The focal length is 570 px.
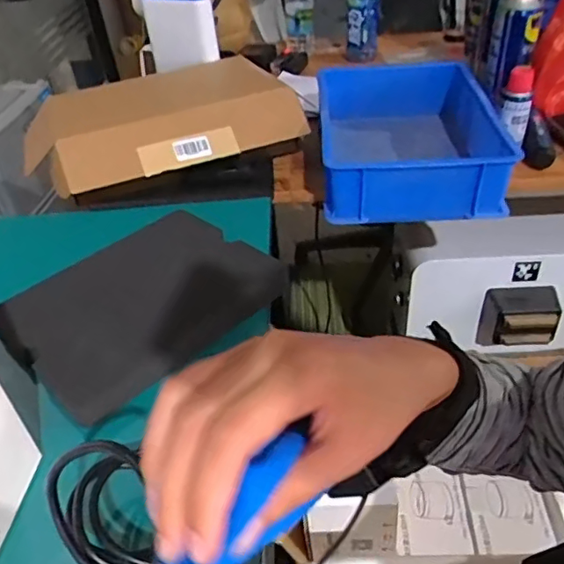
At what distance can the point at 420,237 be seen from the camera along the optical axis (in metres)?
1.018

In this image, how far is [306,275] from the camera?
1.784 metres

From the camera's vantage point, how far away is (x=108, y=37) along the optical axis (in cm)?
264.3

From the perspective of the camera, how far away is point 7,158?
1182 mm

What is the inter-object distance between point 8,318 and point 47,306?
42mm

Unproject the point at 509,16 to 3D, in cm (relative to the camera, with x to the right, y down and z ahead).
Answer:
(36.4, -42.5, 90.6)

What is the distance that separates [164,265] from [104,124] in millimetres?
426

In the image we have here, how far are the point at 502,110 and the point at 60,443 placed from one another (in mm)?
730

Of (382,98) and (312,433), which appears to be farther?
(382,98)

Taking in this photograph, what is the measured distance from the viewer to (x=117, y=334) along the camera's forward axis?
0.527 meters

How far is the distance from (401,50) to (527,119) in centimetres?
49.9

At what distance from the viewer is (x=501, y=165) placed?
0.707 meters

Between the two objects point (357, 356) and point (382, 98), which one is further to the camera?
point (382, 98)

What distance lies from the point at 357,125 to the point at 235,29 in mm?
423

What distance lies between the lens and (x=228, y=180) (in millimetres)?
821

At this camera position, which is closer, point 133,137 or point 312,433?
point 312,433

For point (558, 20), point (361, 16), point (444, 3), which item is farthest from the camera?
point (444, 3)

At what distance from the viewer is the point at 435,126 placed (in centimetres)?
93.1

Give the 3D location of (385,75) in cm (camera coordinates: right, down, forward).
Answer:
(17.2, -34.5, 94.4)

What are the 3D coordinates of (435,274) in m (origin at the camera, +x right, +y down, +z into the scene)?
(0.269, -0.013, 0.994)

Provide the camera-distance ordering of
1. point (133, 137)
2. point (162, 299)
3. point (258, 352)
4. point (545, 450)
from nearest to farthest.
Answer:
point (258, 352)
point (545, 450)
point (162, 299)
point (133, 137)

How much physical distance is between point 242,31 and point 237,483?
114.4 cm

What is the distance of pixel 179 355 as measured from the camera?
518 millimetres
